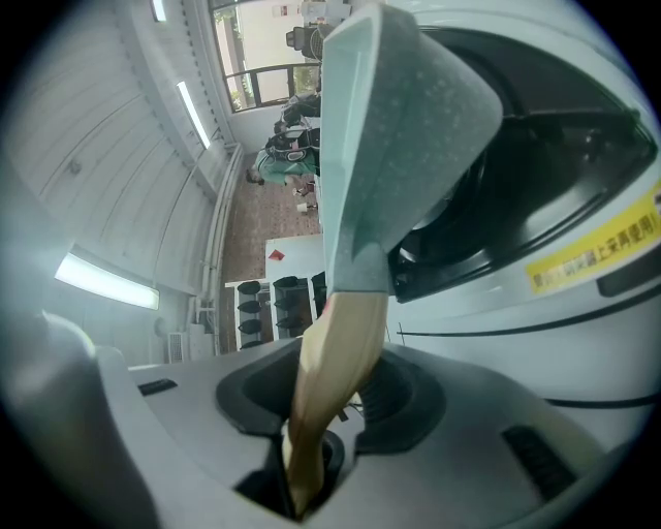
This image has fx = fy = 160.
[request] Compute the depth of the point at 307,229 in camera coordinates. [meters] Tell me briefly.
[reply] The distance between the lens and the point at 307,229 is 2.7 m.
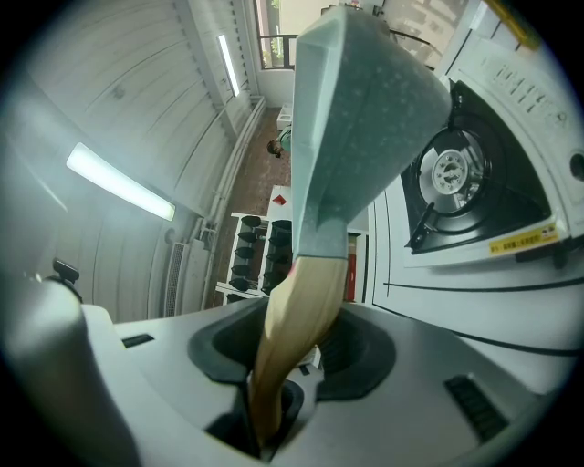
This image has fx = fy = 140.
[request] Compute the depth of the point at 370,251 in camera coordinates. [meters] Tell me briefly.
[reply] The distance between the lens and the point at 370,251 is 0.5 m.
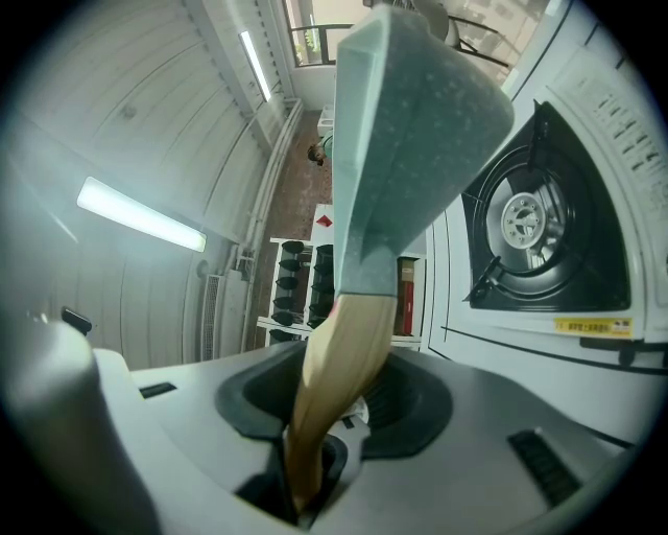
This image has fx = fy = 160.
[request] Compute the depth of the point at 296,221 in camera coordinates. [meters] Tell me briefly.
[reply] The distance between the lens and the point at 296,221 is 2.6 m.
